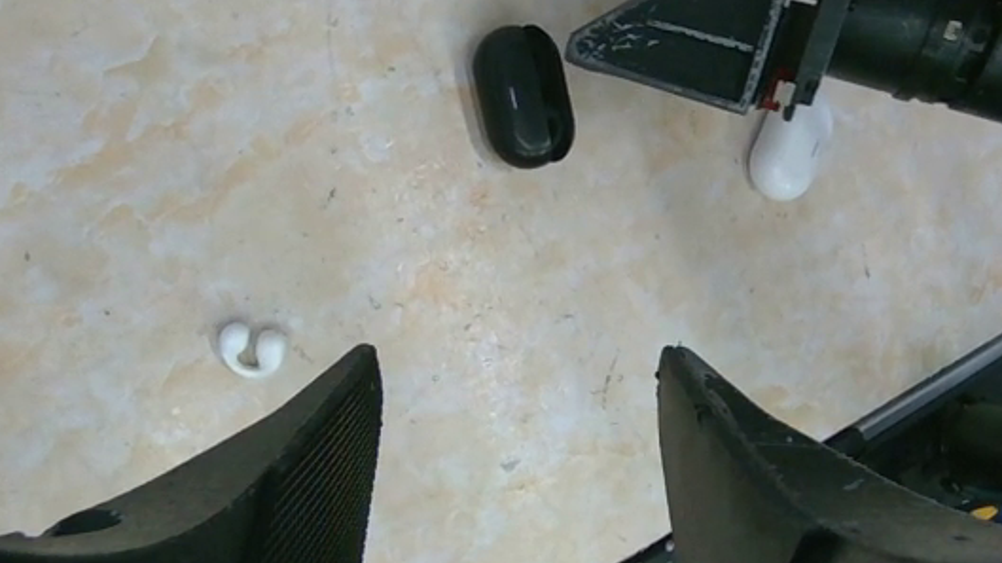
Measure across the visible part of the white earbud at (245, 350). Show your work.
True size ≈ 2.7 cm
Opposite edges: (218, 344), (283, 359)
Size in pixels = √((283 − 218)² + (359 − 344)²) = 67 px
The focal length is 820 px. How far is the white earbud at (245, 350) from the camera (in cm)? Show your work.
Distance = focal length × true size / size in pixels = 820 × 2.7 / 67 = 33.0 cm
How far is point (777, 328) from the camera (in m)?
0.481
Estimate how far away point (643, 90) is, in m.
0.437
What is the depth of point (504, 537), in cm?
40.8
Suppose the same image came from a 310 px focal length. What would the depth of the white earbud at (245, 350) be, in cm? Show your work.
Distance = focal length × true size / size in pixels = 310 × 2.7 / 67 = 12.5 cm
